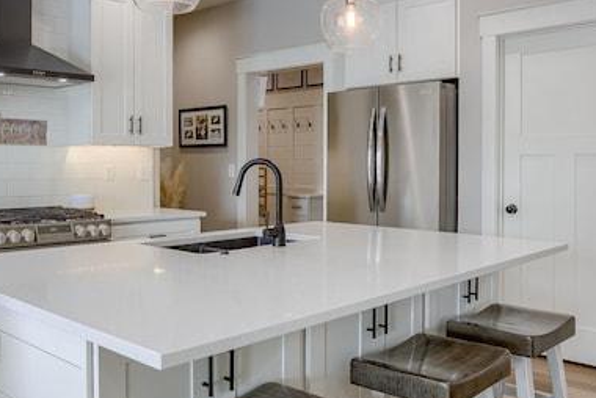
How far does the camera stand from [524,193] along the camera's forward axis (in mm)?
4025

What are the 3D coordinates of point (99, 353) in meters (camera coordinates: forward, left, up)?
(1.23, 0.41, -0.32)

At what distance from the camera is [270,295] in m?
1.52

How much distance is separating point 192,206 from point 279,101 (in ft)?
6.96

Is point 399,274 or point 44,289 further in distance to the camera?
point 399,274

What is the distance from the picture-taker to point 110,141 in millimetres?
3939

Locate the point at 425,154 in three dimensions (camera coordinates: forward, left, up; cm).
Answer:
(403, -81, 29)

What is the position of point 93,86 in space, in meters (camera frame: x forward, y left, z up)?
(3.81, 1.33, 0.73)

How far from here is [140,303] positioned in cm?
138

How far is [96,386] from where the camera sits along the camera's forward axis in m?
1.24

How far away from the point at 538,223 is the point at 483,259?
2.01 metres

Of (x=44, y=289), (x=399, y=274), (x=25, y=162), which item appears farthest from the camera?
(x=25, y=162)

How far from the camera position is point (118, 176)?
14.1ft

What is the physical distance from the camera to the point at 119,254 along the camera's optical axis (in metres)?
2.09

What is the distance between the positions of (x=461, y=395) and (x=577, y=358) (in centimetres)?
262

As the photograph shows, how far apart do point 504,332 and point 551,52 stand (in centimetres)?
232

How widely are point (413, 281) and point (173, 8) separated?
125 cm

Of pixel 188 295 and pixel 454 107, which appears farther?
pixel 454 107

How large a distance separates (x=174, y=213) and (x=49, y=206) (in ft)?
2.74

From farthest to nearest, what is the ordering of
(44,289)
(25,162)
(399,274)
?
(25,162), (399,274), (44,289)

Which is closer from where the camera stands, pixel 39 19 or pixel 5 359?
pixel 5 359

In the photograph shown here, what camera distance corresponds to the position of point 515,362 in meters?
2.24

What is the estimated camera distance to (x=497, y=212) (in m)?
4.06
